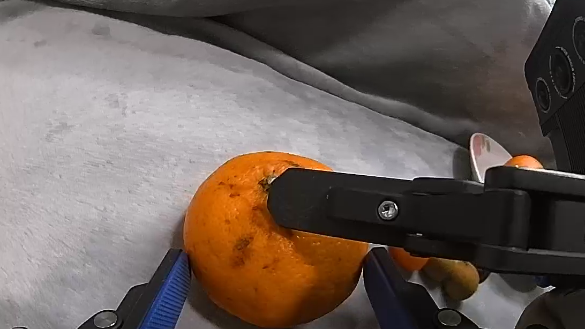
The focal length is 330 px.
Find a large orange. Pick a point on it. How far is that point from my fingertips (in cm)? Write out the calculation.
Where the fingertips would meet: pixel (276, 253), depth ≈ 13.1 cm
Large orange: pixel (270, 274), depth ≈ 9.9 cm
Ahead = object depth − fingertip depth = 9.9 − 13.1 = -3.2 cm
Right of the fingertips ≈ -0.2 cm
Down from the fingertips ≈ -0.1 cm
Straight-line distance = √(ahead² + right² + down²) = √((-3.2)² + (-0.2)² + (-0.1)²) = 3.2 cm
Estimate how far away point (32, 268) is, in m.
0.10
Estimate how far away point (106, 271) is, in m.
0.12
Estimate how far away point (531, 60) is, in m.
0.13
